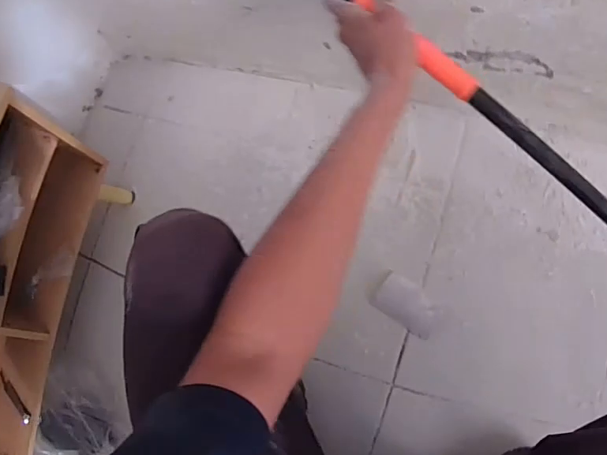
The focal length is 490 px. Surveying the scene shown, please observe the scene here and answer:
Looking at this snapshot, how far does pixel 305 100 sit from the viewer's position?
2.715 feet

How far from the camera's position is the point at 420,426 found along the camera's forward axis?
0.652 metres

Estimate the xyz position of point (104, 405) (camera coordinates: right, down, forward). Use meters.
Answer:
(-0.337, 0.300, 0.723)

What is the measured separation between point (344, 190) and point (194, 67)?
636 mm

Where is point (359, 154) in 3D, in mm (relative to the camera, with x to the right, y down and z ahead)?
(47, -61, 406)

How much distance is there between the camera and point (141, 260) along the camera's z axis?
1.315ft

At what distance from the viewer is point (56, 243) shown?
726 millimetres

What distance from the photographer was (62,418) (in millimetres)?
734

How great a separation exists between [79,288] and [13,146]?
13.33 inches

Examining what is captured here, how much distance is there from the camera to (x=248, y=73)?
0.867 meters

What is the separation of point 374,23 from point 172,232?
0.260m

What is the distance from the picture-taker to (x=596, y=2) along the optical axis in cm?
38.4

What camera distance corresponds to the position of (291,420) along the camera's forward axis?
41.6 cm

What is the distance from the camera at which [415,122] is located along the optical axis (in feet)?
2.471

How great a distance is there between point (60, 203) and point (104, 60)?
42.1cm

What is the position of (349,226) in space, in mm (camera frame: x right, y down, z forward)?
(38, -1, 400)
